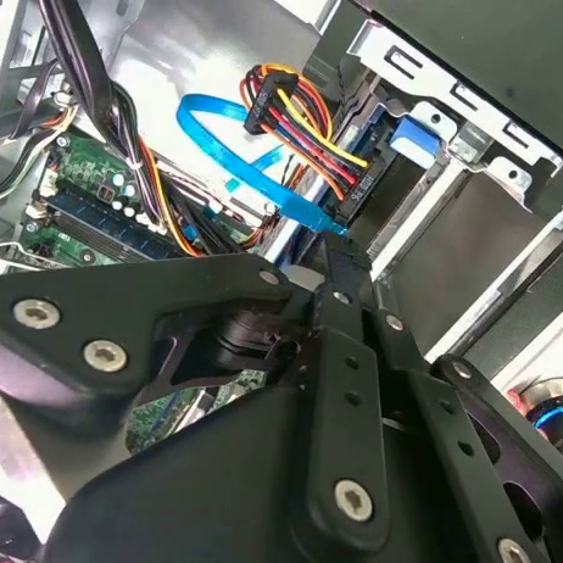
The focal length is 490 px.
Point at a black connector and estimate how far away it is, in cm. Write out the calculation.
Location: (279, 79)
Endpoints: (254, 134), (285, 72)
Size in pixels = sqrt((285 - 254)**2 + (134 - 72)**2) = 69 px
True size ~ 2.5 cm
Depth = focal length * true size / size in pixels = 490 * 2.5 / 69 = 17.8 cm
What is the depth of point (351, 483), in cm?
6.5
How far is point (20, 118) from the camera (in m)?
0.250
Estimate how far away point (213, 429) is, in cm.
7.2
